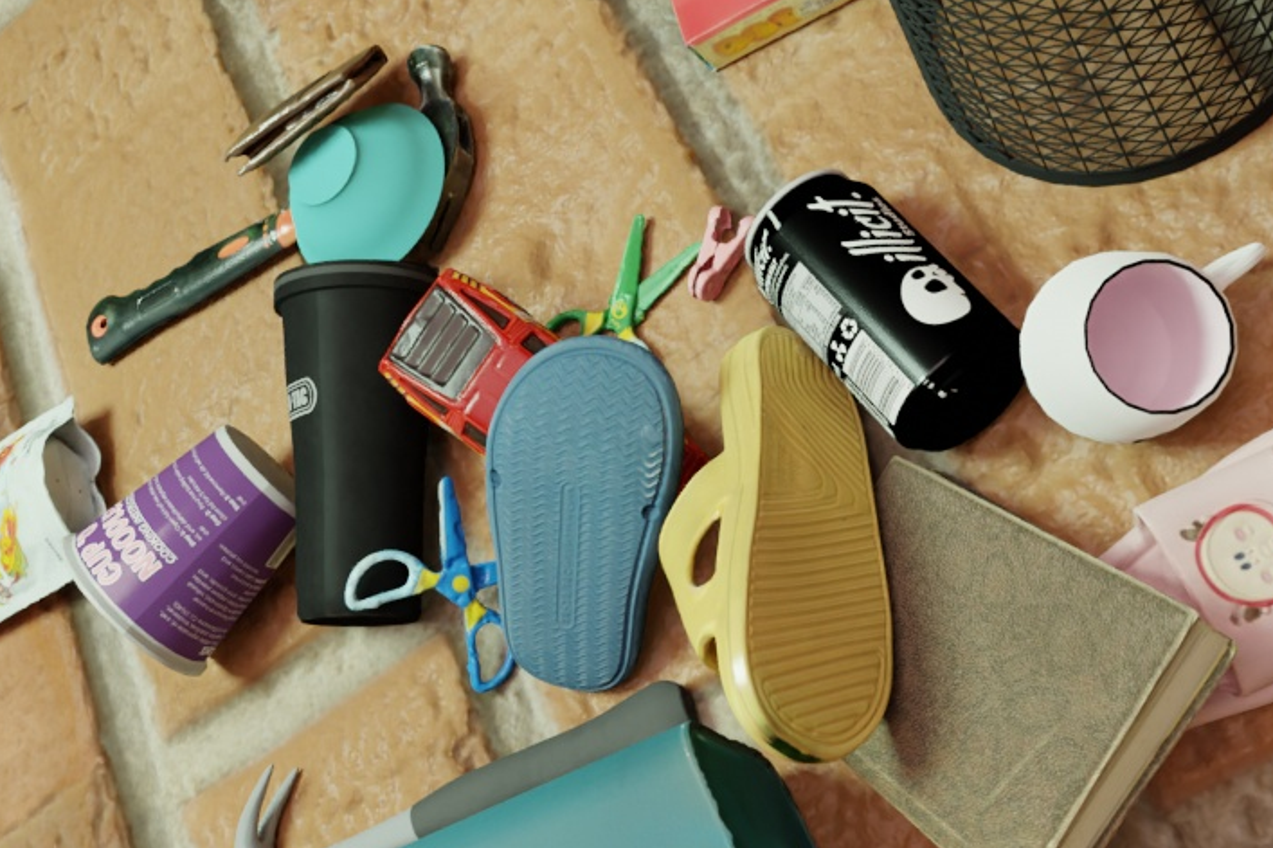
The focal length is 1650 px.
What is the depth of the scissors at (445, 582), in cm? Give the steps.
Edges: (369, 553), (501, 685)
True size parallel to the image plane: about 10.6 cm
Size in the image = sqrt((501 - 369)^2 + (685 - 553)^2) = 187 px
Depth = focal length * true size / size in the image = 1650 * 10.6 / 187 = 93.5 cm
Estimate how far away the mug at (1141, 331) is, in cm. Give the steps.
Edges: (1018, 343), (1237, 343)
True size parallel to the image plane: about 10.3 cm
Size in the image = 1237 - 1018 = 219 px
Depth = focal length * true size / size in the image = 1650 * 10.3 / 219 = 77.6 cm
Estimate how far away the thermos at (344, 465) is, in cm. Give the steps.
Edges: (353, 261), (353, 626)
True size parallel to the image plane: about 21.9 cm
Size in the image = 626 - 261 = 365 px
Depth = focal length * true size / size in the image = 1650 * 21.9 / 365 = 99.0 cm
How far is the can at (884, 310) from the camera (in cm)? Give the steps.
Edges: (770, 199), (993, 422)
True size parallel to the image plane: about 16.2 cm
Size in the image = sqrt((993 - 770)^2 + (422 - 199)^2) = 315 px
Depth = focal length * true size / size in the image = 1650 * 16.2 / 315 = 84.9 cm
